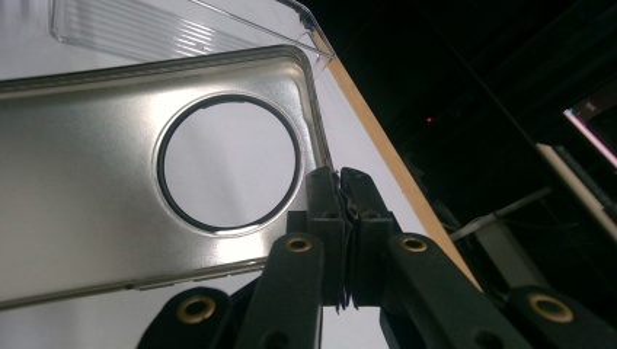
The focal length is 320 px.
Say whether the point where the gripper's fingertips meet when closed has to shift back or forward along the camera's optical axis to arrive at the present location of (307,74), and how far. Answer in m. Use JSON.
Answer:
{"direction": "forward", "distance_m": 0.023}

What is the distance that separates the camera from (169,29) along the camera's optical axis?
329 millimetres

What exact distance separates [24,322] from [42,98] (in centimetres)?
10.6

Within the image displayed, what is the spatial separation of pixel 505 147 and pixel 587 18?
70.0 centimetres

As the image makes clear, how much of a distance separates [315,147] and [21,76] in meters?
0.21

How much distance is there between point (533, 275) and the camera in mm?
1429

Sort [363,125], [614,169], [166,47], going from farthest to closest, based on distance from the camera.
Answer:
[614,169] > [363,125] > [166,47]

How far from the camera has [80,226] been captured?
4.83 inches

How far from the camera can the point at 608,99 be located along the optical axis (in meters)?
1.23

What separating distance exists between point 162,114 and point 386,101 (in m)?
1.55

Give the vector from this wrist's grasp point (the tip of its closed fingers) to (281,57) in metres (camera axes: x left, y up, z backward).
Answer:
(0.020, 0.055, -0.018)

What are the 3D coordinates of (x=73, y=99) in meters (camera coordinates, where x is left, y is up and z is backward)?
(0.085, 0.027, -0.113)

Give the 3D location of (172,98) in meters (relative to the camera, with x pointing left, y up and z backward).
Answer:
(0.053, 0.030, -0.123)

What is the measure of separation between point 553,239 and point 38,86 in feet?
6.46

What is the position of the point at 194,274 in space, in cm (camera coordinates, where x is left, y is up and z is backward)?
(4.8, -4.3, -13.4)

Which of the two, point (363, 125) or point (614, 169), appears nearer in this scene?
point (363, 125)

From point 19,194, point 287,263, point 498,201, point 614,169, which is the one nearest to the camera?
point 287,263

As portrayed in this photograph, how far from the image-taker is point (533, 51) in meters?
1.70

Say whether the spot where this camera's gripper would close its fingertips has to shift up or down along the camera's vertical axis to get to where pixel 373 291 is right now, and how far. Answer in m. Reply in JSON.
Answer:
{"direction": "down", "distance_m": 0.023}

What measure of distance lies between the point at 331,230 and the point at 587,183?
1478 mm

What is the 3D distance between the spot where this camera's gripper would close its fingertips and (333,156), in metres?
0.27

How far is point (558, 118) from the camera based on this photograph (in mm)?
1640

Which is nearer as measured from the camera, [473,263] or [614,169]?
[614,169]

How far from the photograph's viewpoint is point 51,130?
0.11 m

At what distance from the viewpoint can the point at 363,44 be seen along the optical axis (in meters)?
1.43

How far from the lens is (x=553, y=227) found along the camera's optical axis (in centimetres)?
149.6

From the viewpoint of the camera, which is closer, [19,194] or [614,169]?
[19,194]
